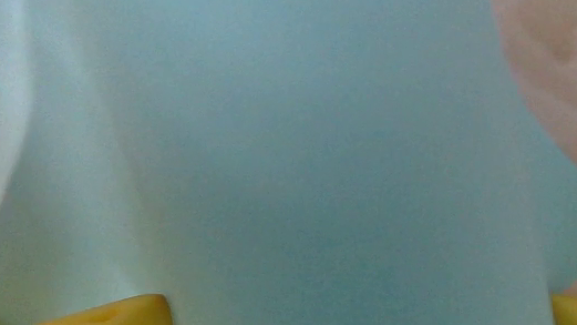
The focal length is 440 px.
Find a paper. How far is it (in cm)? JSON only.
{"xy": [286, 139], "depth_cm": 9.3}
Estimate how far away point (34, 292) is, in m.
0.117
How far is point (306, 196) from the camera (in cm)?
9.2
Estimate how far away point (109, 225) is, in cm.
10.8
